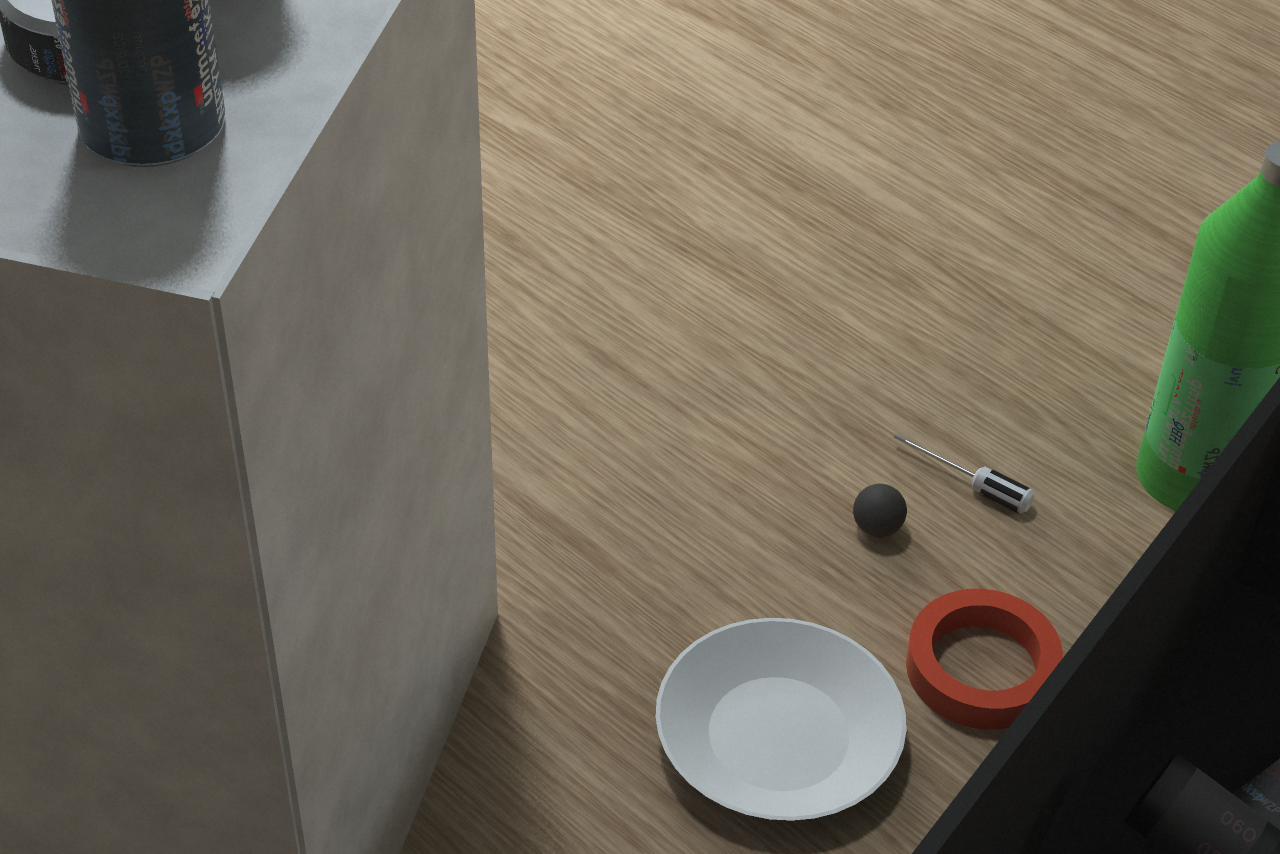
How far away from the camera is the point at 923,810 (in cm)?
144.9

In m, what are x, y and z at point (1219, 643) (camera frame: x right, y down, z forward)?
(0.414, 0.155, 1.551)

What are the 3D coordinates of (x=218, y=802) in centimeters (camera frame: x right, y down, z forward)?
(-23.0, 20.5, 118.5)

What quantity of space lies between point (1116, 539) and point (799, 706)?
11.61 inches

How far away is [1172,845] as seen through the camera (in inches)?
52.80

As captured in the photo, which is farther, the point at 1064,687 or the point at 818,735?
the point at 818,735

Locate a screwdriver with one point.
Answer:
[990, 483]

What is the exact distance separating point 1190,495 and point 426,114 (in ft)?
1.786

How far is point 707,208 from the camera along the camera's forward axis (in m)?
1.882

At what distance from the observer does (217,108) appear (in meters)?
0.971

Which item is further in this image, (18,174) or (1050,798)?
(1050,798)

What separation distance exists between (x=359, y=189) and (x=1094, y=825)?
69.5 cm

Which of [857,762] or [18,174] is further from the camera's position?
[857,762]

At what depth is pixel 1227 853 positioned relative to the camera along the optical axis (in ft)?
4.349

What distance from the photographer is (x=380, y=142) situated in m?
1.075

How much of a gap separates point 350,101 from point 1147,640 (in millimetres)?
670

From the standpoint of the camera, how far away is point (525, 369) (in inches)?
68.37

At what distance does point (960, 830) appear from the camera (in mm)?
1191
